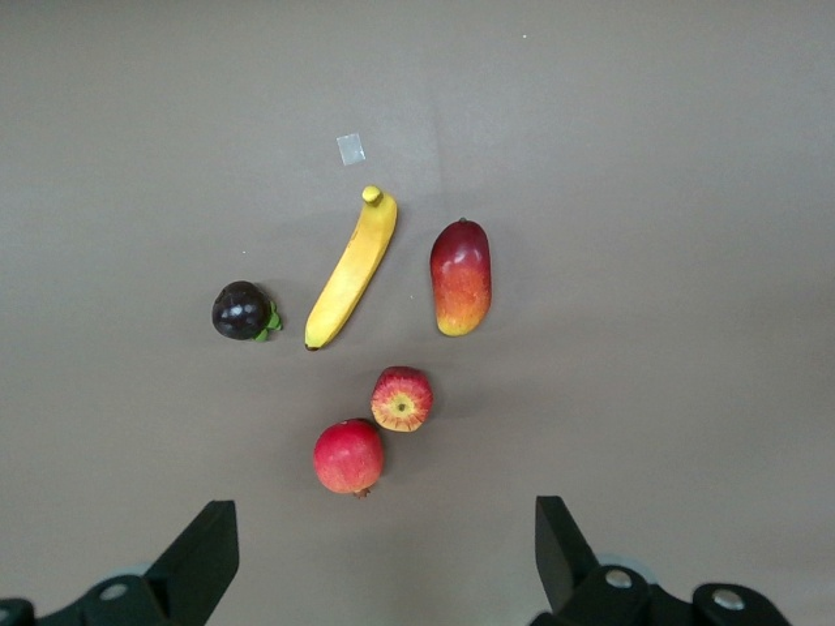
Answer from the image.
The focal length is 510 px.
The distance from the fingertips to the dark-red-and-yellow mango-like fruit is 37 cm.
To grasp the banana, the jaws have to slide left.
The distance from the fingertips to the apple @ column 401, row 398 is 36 cm.
Depth-wise, along the approach, the banana lies in front of the fingers by 38 cm.
